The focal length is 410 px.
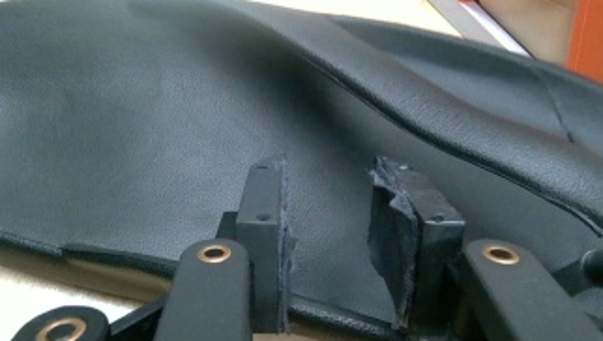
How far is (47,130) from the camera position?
0.141m

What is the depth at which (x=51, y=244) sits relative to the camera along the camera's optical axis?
10.8 cm

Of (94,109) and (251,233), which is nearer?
(251,233)

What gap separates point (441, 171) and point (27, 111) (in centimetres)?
15.1

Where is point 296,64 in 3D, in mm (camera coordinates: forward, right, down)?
(158, -2, -41)

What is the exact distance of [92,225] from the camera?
0.392 feet

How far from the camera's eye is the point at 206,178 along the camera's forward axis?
5.48 inches

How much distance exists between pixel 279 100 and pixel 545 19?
13.6 cm

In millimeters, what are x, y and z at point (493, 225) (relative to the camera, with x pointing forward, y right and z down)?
(129, 61, 18)

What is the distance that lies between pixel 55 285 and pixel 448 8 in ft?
0.731

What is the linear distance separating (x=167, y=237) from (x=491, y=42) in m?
0.184

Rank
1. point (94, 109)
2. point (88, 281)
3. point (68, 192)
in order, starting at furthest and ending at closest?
point (94, 109) → point (68, 192) → point (88, 281)

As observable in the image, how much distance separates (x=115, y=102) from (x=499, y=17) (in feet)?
0.625

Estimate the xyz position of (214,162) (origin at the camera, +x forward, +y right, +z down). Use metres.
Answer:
(0.144, -0.031, -0.003)

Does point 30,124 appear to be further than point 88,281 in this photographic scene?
Yes

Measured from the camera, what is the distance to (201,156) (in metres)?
0.145

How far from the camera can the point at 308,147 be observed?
5.91 inches

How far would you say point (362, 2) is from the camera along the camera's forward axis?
0.724 ft

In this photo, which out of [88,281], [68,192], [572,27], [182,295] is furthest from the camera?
[572,27]

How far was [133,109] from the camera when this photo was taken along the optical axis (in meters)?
0.155

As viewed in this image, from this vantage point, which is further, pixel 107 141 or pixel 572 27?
pixel 572 27

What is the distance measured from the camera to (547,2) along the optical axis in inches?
7.56

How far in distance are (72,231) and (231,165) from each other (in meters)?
0.054
